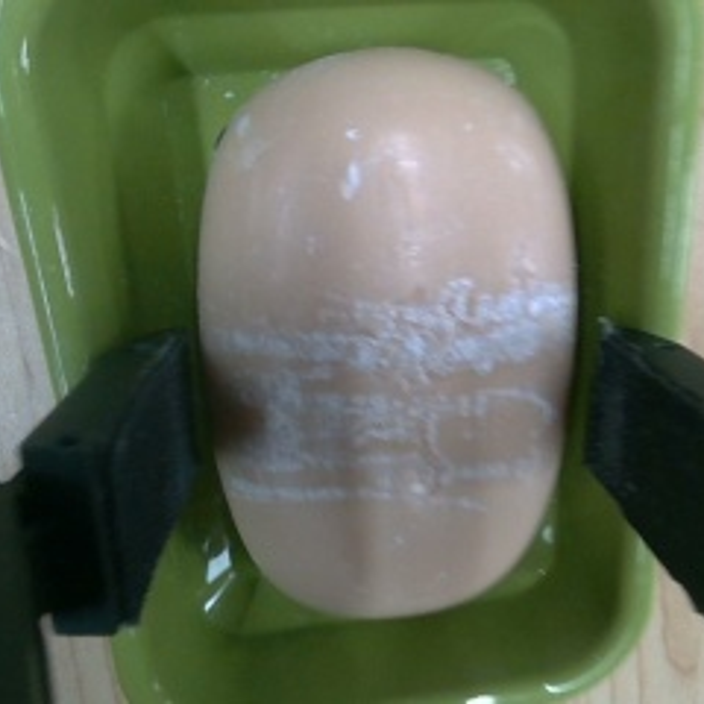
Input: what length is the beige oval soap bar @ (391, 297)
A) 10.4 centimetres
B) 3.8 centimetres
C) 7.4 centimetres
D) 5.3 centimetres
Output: C
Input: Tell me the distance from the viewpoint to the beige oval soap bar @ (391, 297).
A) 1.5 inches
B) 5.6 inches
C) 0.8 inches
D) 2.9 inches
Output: D
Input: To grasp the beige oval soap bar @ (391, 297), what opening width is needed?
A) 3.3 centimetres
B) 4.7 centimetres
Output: B
